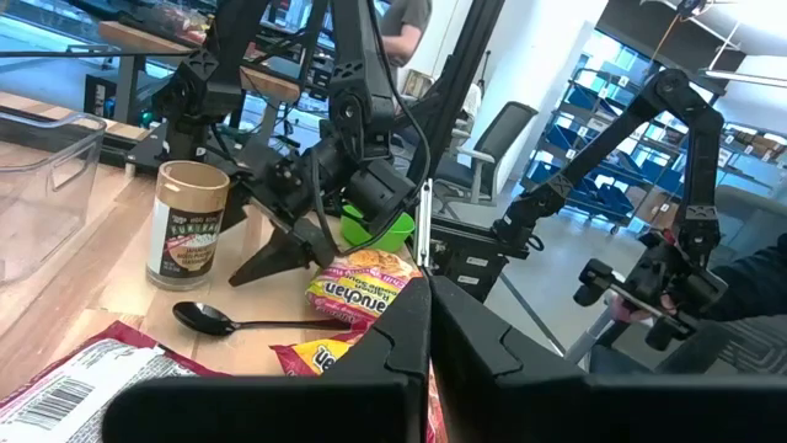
Give an estimate of the overall length of the small can.
12.1 centimetres.
Depth of the small can from the viewer?
34.9 centimetres.
